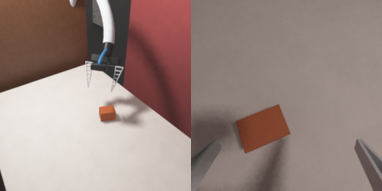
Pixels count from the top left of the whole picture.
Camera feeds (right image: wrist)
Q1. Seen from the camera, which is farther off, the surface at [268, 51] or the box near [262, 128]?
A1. My answer is the surface at [268, 51].

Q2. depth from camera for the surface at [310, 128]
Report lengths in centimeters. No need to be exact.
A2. 22 centimeters.

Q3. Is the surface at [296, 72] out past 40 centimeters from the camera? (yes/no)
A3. No.

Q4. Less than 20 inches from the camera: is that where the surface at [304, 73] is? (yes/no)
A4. Yes.

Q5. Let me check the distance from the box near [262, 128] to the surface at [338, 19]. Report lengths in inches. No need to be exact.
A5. That's roughly 12 inches.

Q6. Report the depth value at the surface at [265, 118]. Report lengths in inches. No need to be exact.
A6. The depth is 7 inches.

